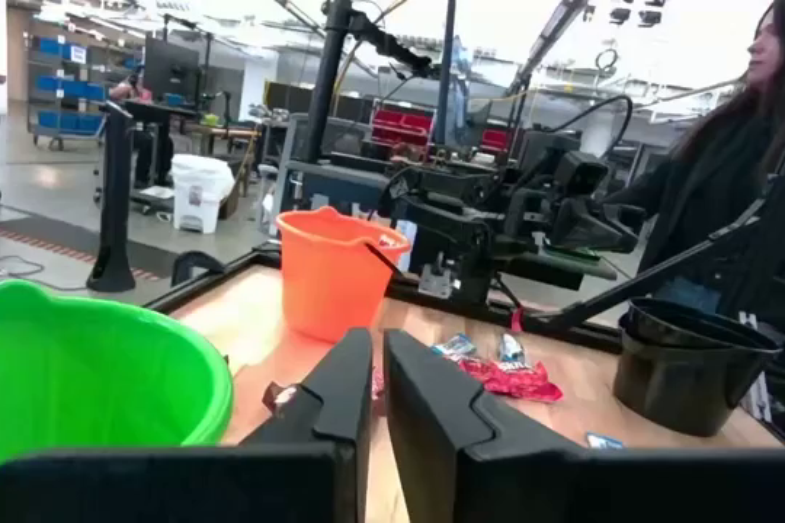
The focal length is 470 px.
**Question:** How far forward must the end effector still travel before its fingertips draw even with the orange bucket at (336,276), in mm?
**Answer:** 400

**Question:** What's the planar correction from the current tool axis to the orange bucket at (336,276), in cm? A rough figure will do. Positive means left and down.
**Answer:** (+1, +14)

